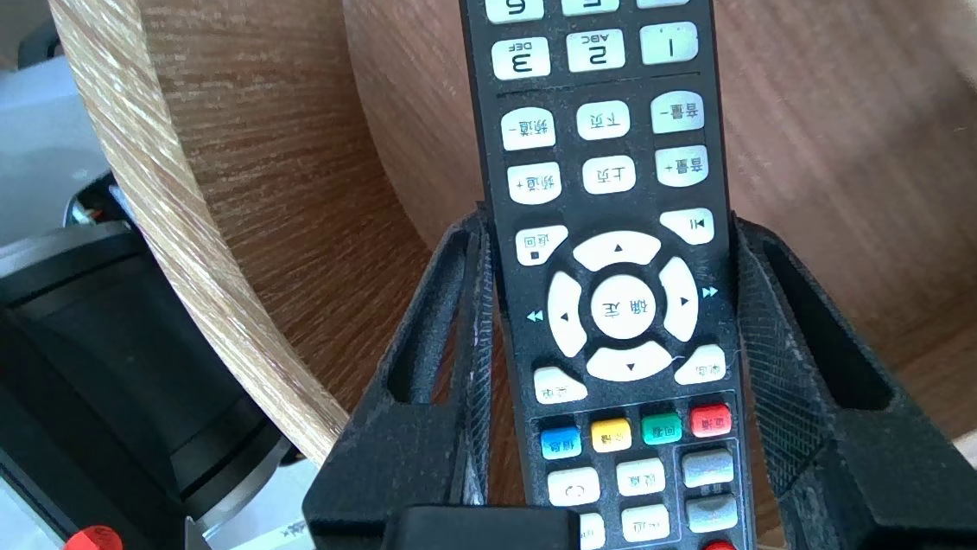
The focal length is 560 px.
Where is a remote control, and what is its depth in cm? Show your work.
Pixel: (585, 0)
Edges: (495, 250), (728, 230)
Apparent size = √((728 − 495)² + (250 − 230)²) = 234 px
Real size ≈ 4.6 cm
Distance = focal length × real size / apparent size = 560 × 4.6 / 234 = 11.0 cm
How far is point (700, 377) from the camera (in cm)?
11.2
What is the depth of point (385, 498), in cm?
6.3
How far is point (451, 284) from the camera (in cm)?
9.9
